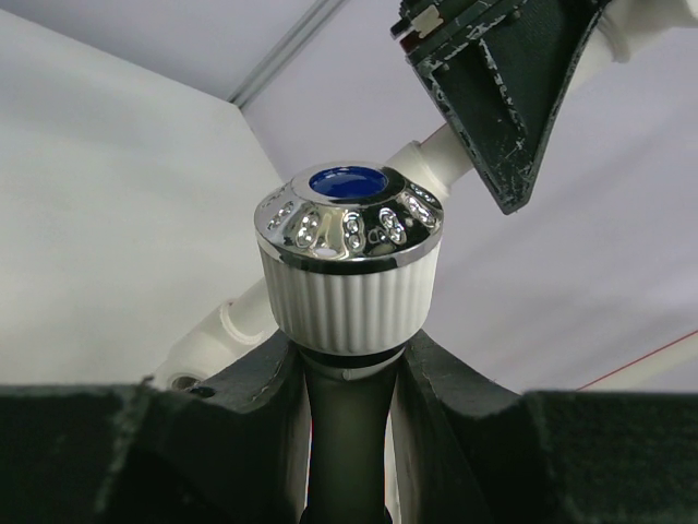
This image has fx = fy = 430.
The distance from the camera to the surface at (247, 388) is 0.08 m.
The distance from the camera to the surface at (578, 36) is 0.17 m.
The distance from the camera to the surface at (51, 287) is 0.37 m.
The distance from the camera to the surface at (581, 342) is 0.69 m.
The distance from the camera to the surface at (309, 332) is 0.09 m.
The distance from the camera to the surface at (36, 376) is 0.32 m.
